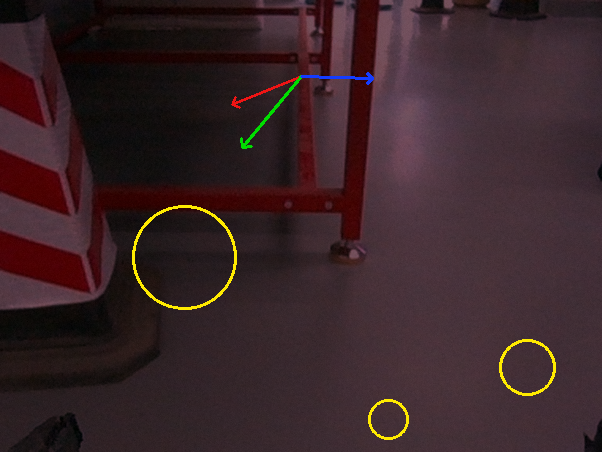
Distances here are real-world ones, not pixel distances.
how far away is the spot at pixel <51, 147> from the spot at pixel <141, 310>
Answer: 331mm.
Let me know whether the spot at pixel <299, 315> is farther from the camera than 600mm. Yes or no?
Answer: Yes.
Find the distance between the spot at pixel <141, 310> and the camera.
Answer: 1091mm.
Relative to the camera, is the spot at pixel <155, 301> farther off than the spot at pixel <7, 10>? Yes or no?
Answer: Yes.
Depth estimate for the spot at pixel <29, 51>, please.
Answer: 862mm.
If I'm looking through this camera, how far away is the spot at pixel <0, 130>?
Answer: 879mm.
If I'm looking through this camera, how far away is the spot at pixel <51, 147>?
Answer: 902mm.
